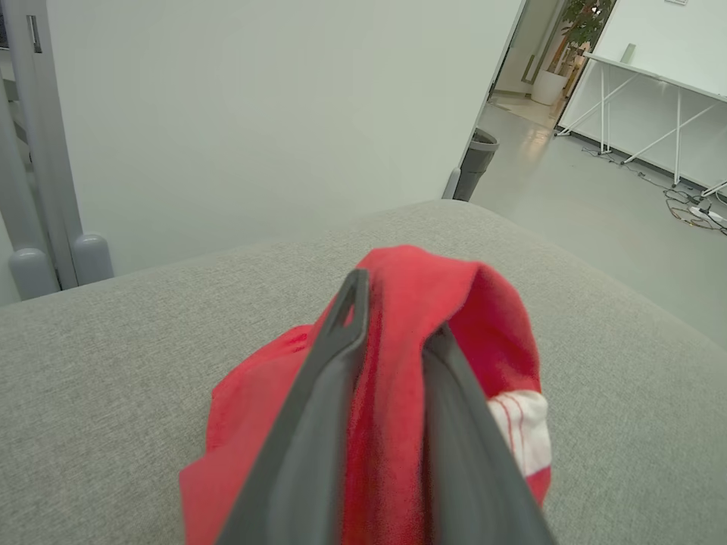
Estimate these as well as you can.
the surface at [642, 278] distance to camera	64.1 in
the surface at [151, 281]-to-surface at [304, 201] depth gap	18.2 in
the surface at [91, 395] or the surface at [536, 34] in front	The surface at [91, 395]
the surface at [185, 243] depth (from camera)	24.0 in
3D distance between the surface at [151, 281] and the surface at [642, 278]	77.2 in
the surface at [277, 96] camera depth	22.9 in
